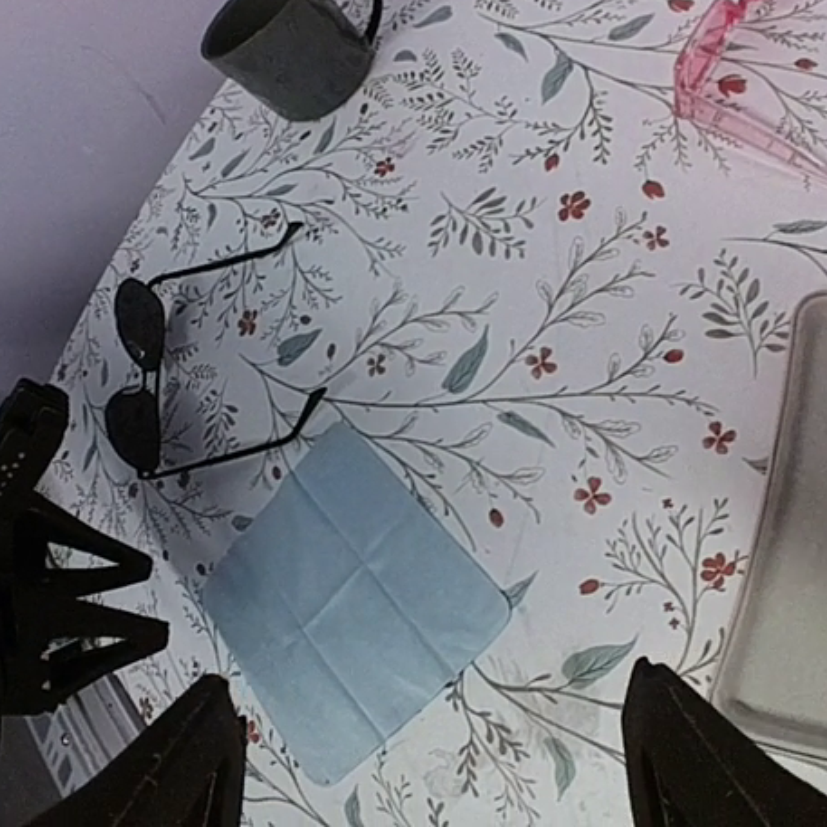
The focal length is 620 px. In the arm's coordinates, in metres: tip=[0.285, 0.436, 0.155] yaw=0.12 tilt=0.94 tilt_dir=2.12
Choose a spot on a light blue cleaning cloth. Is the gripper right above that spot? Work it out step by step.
Light blue cleaning cloth: at (346, 601)
Going straight down, the gripper lands at: (625, 649)
Offset right in the picture ≈ -0.128 m
Offset up in the picture ≈ 0.024 m
Picture right, in the arm's axes = (cos(yaw), sin(yaw)) = (cos(0.12), sin(0.12)) = (0.993, 0.120)
Picture up, in the arm's axes = (-sin(yaw), cos(yaw)) = (-0.120, 0.993)
Move = offset right × picture right + offset up × picture up = -0.128 × (0.993, 0.120) + 0.024 × (-0.120, 0.993) = (-0.130, 0.008) m
Goal = tip + move = (0.285, 0.436) + (-0.130, 0.008) = (0.155, 0.444) m
Length of the move = √((-0.130)² + 0.008²) = 0.130 m
Lined up (within 0.02 m)? 0.130 ≥ 0.02, so no
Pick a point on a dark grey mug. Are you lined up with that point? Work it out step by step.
Dark grey mug: at (283, 38)
Going straight down, the gripper lands at: (625, 649)
Offset right in the picture ≈ -0.132 m
Offset up in the picture ≈ 0.338 m
Picture right, in the arm's axes = (cos(yaw), sin(yaw)) = (cos(0.12), sin(0.12)) = (0.993, 0.120)
Picture up, in the arm's axes = (-sin(yaw), cos(yaw)) = (-0.120, 0.993)
Move = offset right × picture right + offset up × picture up = -0.132 × (0.993, 0.120) + 0.338 × (-0.120, 0.993) = (-0.172, 0.320) m
Goal = tip + move = (0.285, 0.436) + (-0.172, 0.320) = (0.113, 0.756) m
Length of the move = √((-0.172)² + 0.320²) = 0.363 m
Lined up (within 0.02 m)? 0.363 ≥ 0.02, so no
